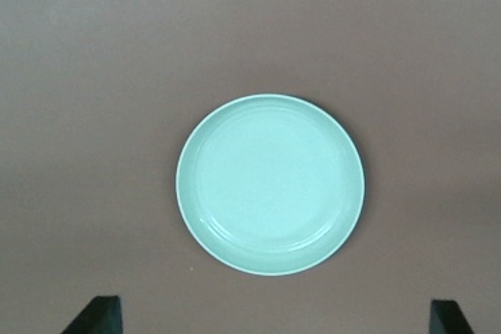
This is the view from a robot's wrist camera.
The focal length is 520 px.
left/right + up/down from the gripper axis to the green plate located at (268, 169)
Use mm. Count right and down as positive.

(-37, 40)

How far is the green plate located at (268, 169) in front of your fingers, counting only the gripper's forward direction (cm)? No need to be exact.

40

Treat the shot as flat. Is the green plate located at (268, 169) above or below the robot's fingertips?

above

